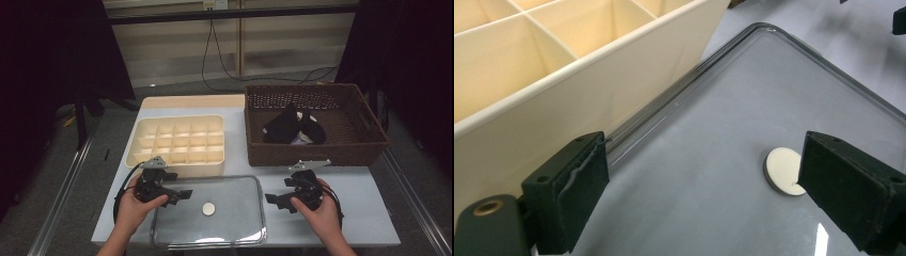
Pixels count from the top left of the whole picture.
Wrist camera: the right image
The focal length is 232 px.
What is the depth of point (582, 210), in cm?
7.2
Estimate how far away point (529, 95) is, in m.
0.07
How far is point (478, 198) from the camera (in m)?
0.09
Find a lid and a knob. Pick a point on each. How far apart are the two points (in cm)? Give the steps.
Lid: pixel (710, 149), depth ≈ 16.2 cm
Knob: pixel (784, 171), depth ≈ 16.3 cm
Gap across the image ≈ 5.5 cm
Depth gap = 16.3 - 16.2 = 0.1 cm
Distance = sqrt(gap across the image^2 + depth gap^2) = sqrt(5.5^2 + 0.1^2) = 5.5 cm
